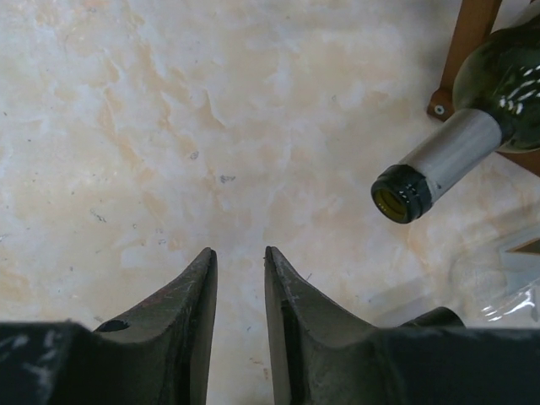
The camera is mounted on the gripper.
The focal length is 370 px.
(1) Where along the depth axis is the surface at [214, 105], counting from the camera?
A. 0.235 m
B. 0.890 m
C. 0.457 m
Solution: A
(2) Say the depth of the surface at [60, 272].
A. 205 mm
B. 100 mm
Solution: A
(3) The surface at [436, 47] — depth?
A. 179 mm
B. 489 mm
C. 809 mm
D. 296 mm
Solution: D
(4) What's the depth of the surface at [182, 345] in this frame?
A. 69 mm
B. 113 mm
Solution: A
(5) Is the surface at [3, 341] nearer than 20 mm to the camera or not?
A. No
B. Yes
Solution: A
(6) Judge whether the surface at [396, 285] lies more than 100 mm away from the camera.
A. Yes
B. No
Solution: A
